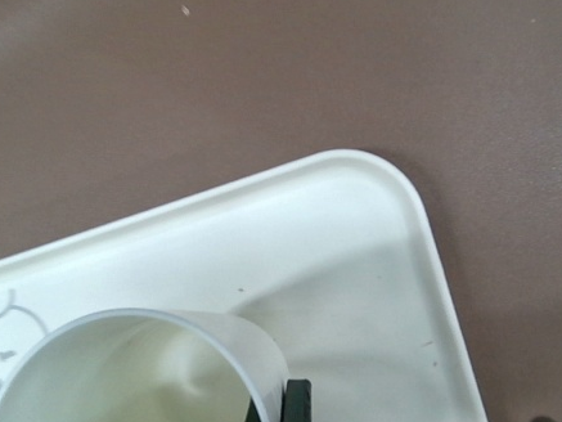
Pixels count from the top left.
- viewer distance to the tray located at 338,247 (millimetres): 205
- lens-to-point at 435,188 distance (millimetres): 198
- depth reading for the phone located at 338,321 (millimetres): not in the image
